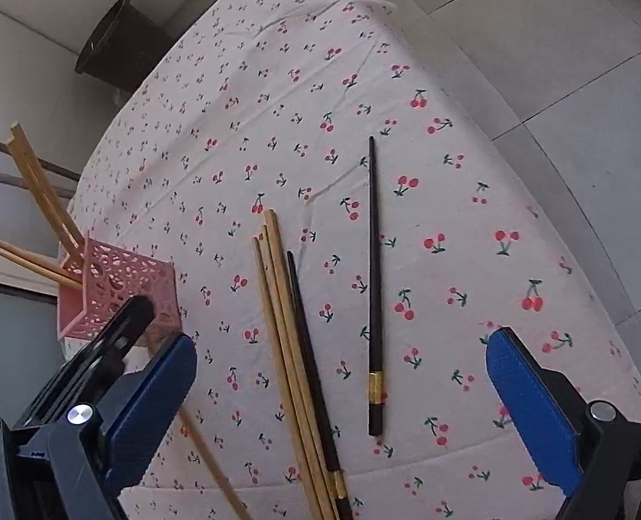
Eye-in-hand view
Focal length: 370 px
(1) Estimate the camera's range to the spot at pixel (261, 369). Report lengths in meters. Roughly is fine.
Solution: approximately 0.27 meters
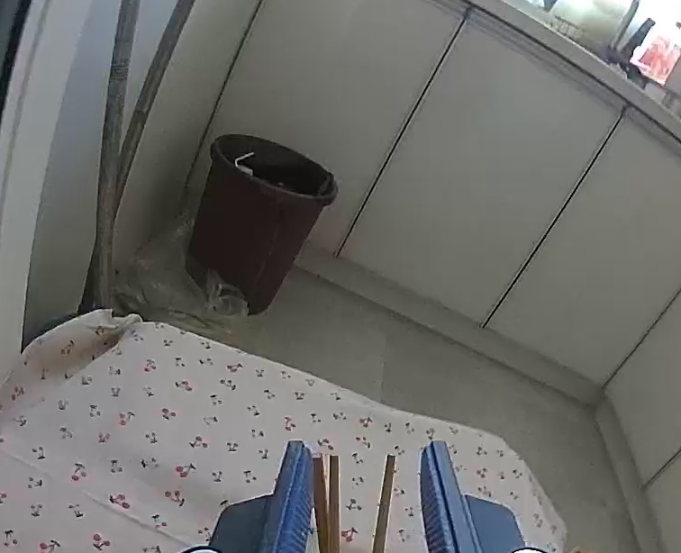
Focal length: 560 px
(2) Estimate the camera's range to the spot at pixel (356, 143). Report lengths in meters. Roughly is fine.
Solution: approximately 1.18 meters
